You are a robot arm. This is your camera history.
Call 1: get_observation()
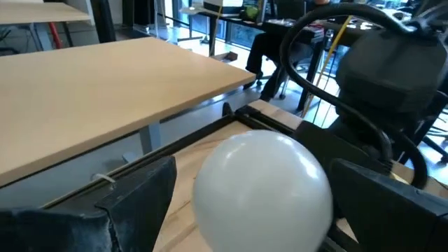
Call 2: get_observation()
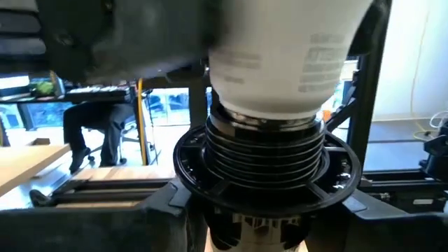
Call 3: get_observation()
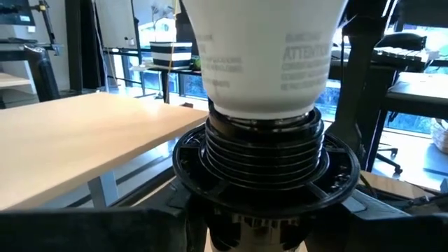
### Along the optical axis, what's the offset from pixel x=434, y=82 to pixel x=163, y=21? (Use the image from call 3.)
Pixel x=163, y=21 is farther from the camera than pixel x=434, y=82 by 304.4 cm.

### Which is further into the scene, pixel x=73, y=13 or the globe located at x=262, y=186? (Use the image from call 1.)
Comparing pixel x=73, y=13 with the globe located at x=262, y=186, the object at greater depth is pixel x=73, y=13.

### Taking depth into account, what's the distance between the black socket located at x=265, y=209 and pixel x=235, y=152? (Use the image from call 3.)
Measured point to point, the black socket located at x=265, y=209 and pixel x=235, y=152 are 1.8 cm apart.

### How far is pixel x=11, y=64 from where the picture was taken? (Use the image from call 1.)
The camera sees pixel x=11, y=64 at a depth of 78.3 cm.

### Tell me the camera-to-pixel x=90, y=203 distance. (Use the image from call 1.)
From the lens, pixel x=90, y=203 is about 6.1 cm away.

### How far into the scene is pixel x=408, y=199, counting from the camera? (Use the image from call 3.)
Seen from the camera, pixel x=408, y=199 lies at a depth of 49.8 cm.

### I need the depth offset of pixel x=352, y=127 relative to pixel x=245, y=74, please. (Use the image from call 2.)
How much farther pixel x=352, y=127 is than pixel x=245, y=74 from the camera: 45.3 cm.

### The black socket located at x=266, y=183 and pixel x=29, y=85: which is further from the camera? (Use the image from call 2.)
For the black socket located at x=266, y=183 versus pixel x=29, y=85, the deeper object is pixel x=29, y=85.

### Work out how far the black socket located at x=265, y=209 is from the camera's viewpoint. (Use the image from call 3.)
The distance from the camera to the black socket located at x=265, y=209 is 6.1 cm.

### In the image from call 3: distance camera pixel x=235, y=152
The depth of pixel x=235, y=152 is 6.6 cm.

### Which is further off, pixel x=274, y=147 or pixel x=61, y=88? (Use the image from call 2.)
Between pixel x=274, y=147 and pixel x=61, y=88, the object deeper in the scene is pixel x=61, y=88.

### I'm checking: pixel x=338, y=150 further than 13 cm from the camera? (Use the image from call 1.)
Yep

